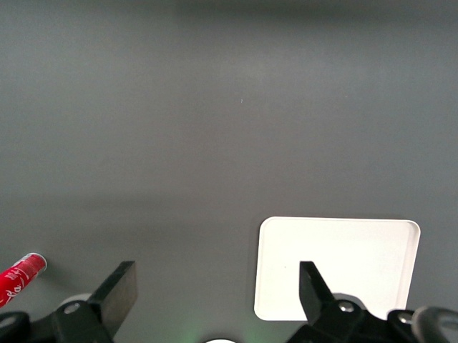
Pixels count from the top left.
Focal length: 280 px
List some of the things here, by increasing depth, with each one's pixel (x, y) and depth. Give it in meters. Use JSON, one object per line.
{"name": "red soda can", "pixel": [15, 279], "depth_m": 0.525}
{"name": "white rectangular tray", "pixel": [372, 261], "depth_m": 0.649}

